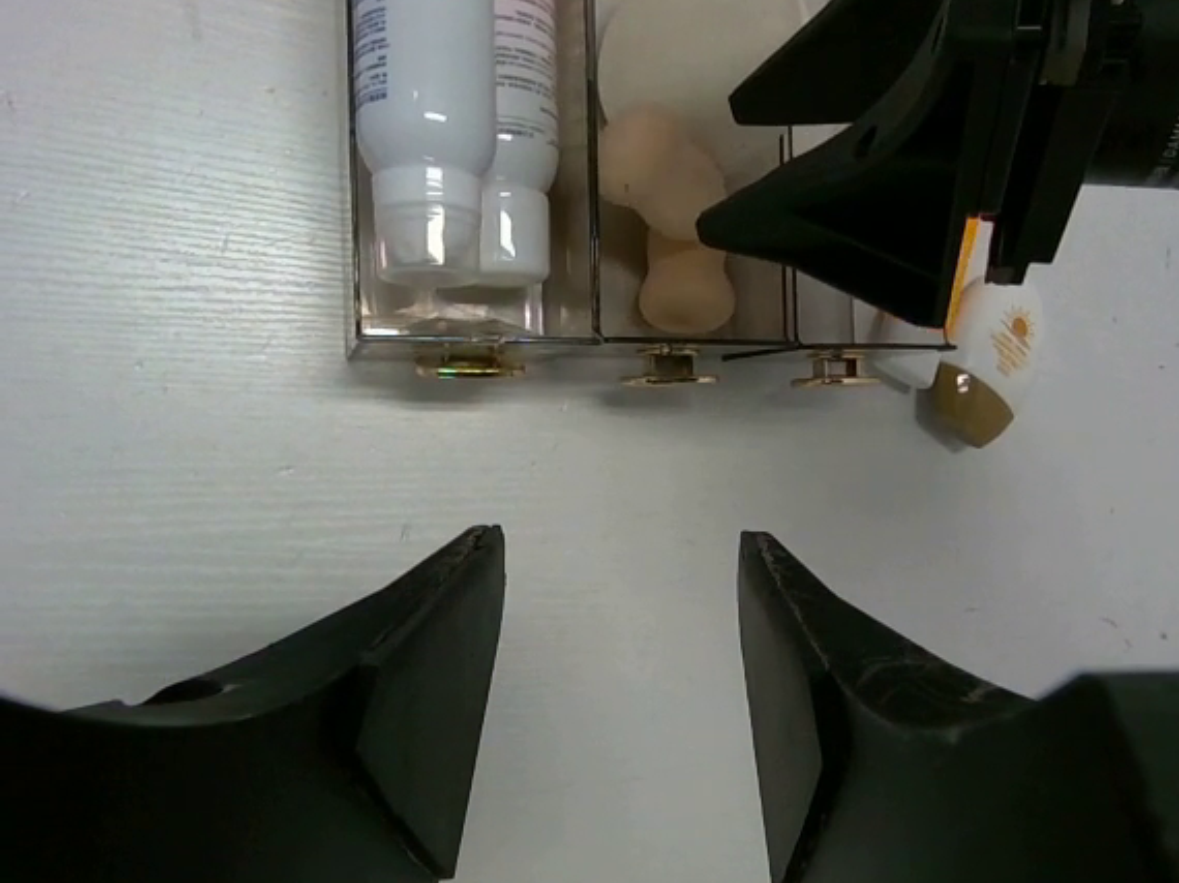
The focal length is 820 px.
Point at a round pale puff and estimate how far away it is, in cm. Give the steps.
Location: (687, 294)
Edge pixels: (641, 306), (728, 282)
Span in the image = √((728 - 641)² + (306 - 282)²) = 90 px
Actual span ≈ 3.7 cm
Distance from the camera = focal length · actual span / span in the image = 820 · 3.7 / 90 = 33.7 cm
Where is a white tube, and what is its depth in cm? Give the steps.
Location: (425, 81)
Edge pixels: (356, 120), (493, 118)
Span in the image = √((493 - 356)² + (120 - 118)²) = 137 px
Actual span ≈ 4.1 cm
Distance from the camera = focal length · actual span / span in the image = 820 · 4.1 / 137 = 24.5 cm
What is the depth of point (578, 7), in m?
0.30
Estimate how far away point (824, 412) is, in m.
0.40
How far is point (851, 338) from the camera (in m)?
0.40
